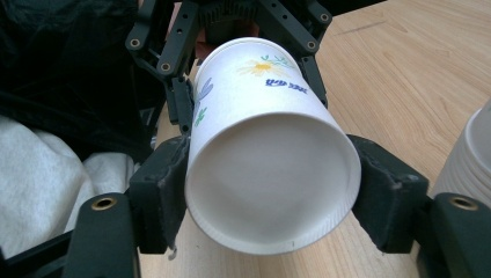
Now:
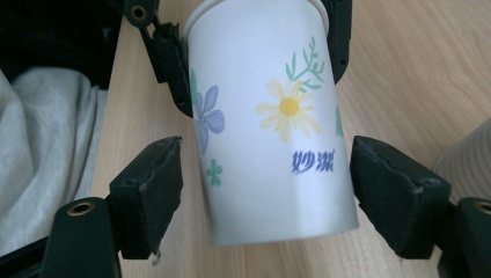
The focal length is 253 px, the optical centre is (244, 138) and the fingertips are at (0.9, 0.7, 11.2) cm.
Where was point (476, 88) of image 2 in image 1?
[448, 145]
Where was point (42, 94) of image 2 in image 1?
[101, 173]
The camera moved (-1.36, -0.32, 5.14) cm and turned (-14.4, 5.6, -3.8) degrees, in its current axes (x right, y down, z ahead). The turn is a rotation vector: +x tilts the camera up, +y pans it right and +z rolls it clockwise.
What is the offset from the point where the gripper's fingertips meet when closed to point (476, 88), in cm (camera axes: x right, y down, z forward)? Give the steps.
Same point in image 1: (448, 145)
Lens distortion: small
Without the rotation = (448, 145) rotated by (14.4, -5.6, 3.8) degrees = (414, 94)
Disparity in x = 414 - 476 = -62 px
Pixels from centre = 414 - 244 = 170 px
Depth = (focal length · move right - pixels from centre · move ahead) / disparity = (253 · (-1.36) - 170 · 5.14) / (-62) = (-344.08 - 873.8) / (-62) = -1217.88 / (-62) = 19.6 cm
Right of the camera = (x - centre x) · depth / focal length = (476 - 244) · 19.6 / 253 = 18.0 cm
Down from the camera = (y - centre y) · depth / focal length = (88 - 138) · 19.6 / 253 = -3.9 cm
From the fingertips = (right, down, depth) - fingertips = (18.0, -3.9, 19.6) - (0.9, 0.7, 11.2) = (17.1, -4.6, 8.4) cm
Would the fingertips close on that exact spot? no
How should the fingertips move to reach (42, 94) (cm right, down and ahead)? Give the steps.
Same point in image 1: (101, 173)
Lens distortion: small
Without the rotation = (101, 173) rotated by (14.4, -5.6, 3.8) degrees = (66, 98)
Disparity in x = 66 - 42 = 24 px
Pixels from centre = 66 - 244 = -178 px
Depth = (focal length · move right - pixels from centre · move ahead) / disparity = (253 · (-1.36) - (-178) · 5.14) / 24 = (-344.08 - (-914.92)) / 24 = 570.84 / 24 = 23.8 cm
Right of the camera ≈ -19.3 cm
Down from the camera ≈ -4.2 cm
From the fingertips = (right, down, depth) - fingertips = (-19.3, -4.2, 23.8) - (0.9, 0.7, 11.2) = (-20.2, -4.9, 12.6) cm
Would the fingertips close on that exact spot? no
